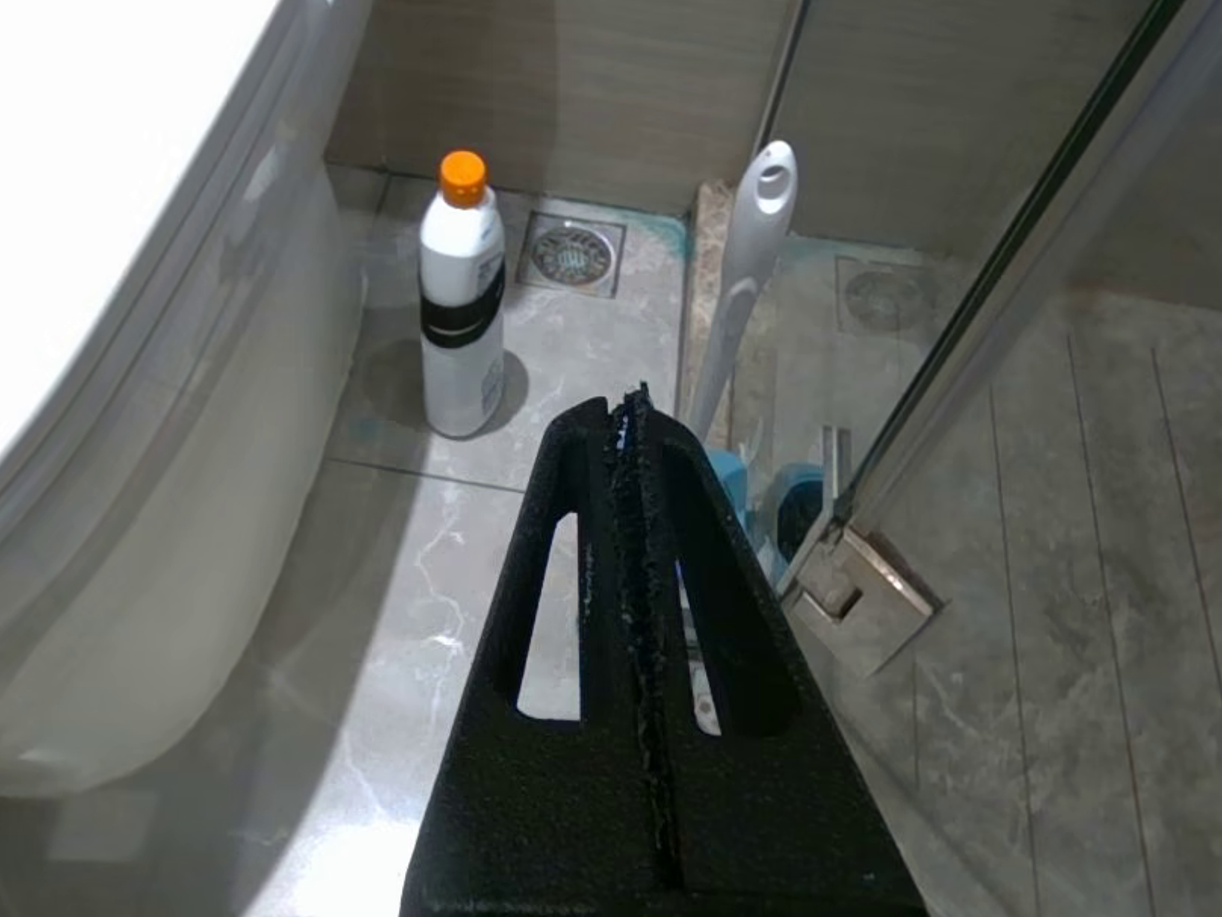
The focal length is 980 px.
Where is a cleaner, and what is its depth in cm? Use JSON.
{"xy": [460, 300], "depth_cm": 70.3}
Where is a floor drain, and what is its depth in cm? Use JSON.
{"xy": [573, 253], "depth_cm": 96.2}
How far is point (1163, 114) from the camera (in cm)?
25.6
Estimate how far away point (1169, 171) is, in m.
0.265
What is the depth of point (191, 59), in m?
0.453
